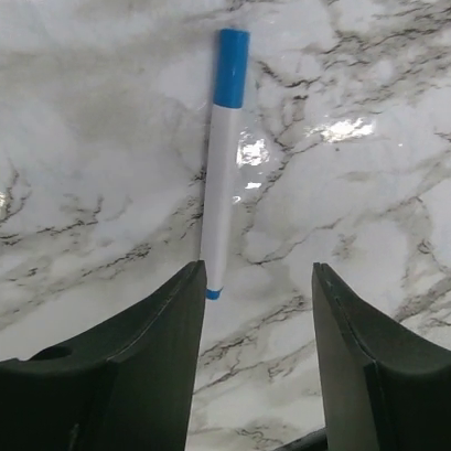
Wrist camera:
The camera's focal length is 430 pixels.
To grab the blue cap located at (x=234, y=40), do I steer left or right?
left

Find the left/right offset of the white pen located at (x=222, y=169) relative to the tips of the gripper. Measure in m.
left: 0.018 meters

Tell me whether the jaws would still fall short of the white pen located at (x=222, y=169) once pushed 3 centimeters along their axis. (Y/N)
Y

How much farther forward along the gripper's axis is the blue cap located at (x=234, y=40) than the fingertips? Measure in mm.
83 millimeters

